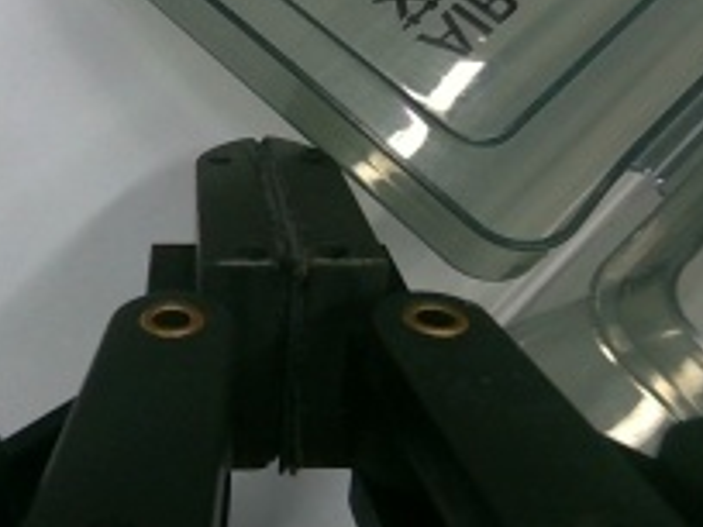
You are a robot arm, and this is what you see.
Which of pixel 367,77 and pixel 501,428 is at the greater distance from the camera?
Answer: Pixel 367,77
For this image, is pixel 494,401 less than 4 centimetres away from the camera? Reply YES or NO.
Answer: NO
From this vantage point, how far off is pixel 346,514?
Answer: 10.5 centimetres
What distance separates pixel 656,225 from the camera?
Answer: 12.7 centimetres
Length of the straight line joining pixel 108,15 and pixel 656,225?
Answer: 9.3 centimetres
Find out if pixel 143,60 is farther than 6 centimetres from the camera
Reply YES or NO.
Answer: YES
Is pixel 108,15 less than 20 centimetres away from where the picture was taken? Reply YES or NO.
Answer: YES
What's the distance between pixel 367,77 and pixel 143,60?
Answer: 3.8 centimetres
